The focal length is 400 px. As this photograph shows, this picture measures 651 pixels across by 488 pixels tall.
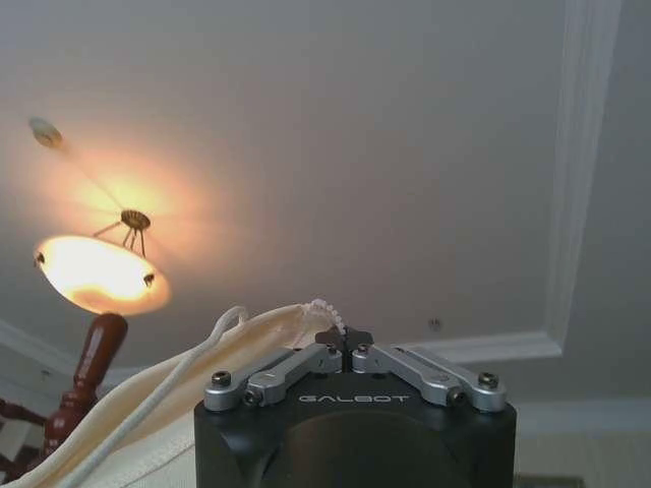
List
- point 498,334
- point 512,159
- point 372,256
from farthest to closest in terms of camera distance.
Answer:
point 498,334
point 372,256
point 512,159

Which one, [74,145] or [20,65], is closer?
[20,65]

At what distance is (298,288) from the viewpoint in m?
2.271

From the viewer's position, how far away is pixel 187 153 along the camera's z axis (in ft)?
5.192

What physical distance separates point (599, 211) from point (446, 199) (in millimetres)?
570

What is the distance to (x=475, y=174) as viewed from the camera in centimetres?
155.8

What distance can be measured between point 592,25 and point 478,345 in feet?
6.328

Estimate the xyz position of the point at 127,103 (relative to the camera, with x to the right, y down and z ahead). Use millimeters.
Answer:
(-699, -522, 1430)

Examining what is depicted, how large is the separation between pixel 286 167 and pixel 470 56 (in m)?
0.762

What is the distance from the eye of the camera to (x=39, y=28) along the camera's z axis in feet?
4.108

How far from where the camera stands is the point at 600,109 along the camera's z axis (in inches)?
47.52

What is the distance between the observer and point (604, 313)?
2023 mm

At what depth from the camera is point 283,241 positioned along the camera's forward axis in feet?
6.458

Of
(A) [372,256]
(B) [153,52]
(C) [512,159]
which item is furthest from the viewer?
(A) [372,256]

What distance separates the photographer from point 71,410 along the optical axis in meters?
0.840

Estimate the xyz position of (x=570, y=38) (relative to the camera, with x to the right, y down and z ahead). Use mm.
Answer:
(725, -609, 1147)

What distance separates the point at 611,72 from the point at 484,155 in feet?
1.479

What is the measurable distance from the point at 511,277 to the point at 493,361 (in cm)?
77.3

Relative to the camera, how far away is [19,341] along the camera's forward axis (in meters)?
2.994

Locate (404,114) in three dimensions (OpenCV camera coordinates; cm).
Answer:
(29.0, -46.3, 138.4)

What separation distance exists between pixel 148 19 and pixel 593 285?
2115mm

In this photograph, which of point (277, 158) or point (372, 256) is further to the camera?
point (372, 256)
